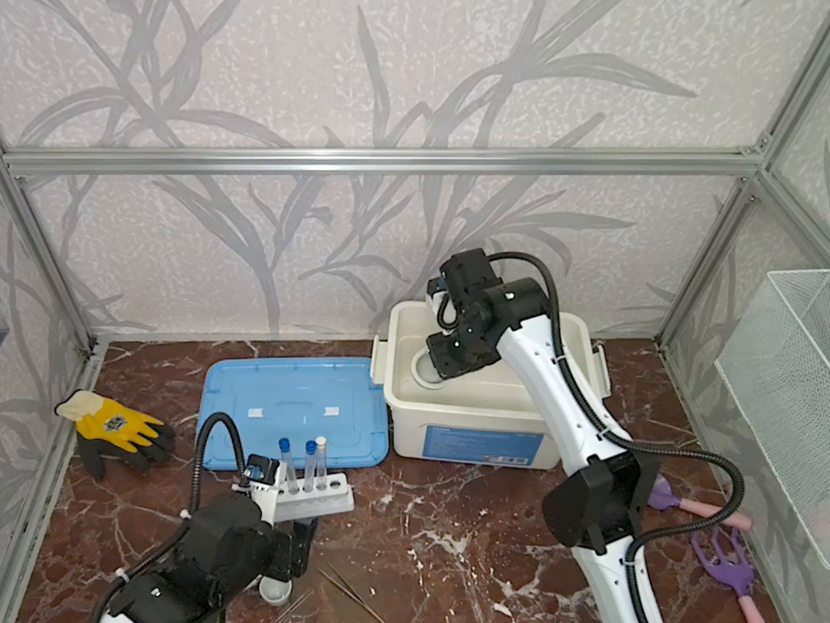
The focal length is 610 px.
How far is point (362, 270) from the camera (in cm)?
117.4
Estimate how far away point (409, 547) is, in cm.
95.8
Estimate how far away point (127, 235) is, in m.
1.103
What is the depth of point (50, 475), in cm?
107.3
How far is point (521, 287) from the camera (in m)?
0.725
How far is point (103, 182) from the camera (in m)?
1.021
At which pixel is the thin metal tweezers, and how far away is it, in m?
(346, 587), 0.903 m
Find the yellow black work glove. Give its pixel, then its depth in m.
(108, 432), 1.065 m
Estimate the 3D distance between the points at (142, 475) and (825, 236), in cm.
110.0
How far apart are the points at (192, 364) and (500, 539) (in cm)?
67.0
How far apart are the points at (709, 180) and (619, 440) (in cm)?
65.3
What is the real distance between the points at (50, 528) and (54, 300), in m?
0.439
